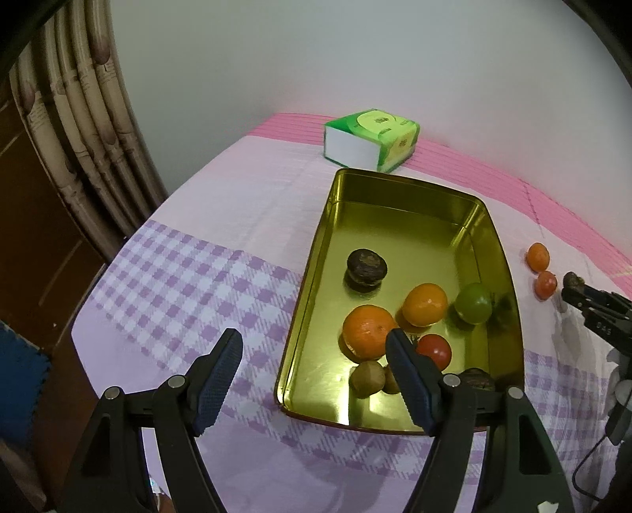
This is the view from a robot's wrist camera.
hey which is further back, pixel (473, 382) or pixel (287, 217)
Pixel (287, 217)
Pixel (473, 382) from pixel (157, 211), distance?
40.3 cm
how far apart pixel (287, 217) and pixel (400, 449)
25.1 cm
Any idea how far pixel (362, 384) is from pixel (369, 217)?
18.1 cm
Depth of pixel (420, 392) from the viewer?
7.0 cm
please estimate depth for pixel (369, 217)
26.6 cm
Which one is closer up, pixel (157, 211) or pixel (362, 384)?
Pixel (362, 384)
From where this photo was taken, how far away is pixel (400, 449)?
13.6 cm
